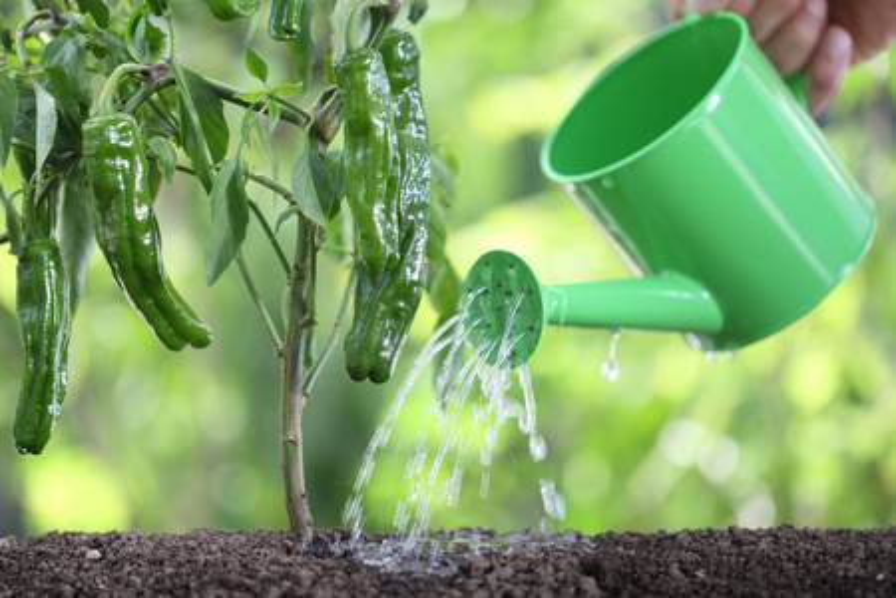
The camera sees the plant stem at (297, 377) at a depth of 61 cm.
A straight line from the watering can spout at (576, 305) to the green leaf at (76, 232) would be 20 cm long.
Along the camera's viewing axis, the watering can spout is 62 cm out.
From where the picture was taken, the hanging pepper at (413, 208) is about 57 cm away.
